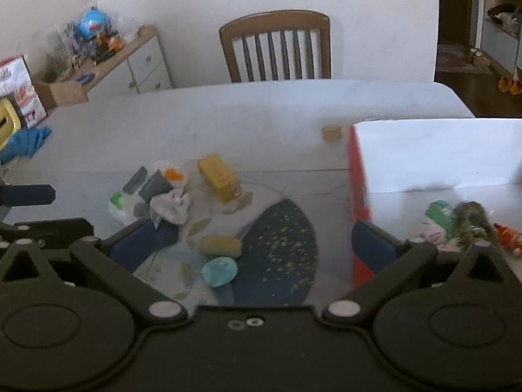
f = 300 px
How far should the jaws open to grab the yellow block at <213, 169> in metres?
Answer:
0.035
Kindly provide the distance between the cardboard box at <512, 166> and the yellow block at <213, 169>. Use metres.
Answer:
0.428
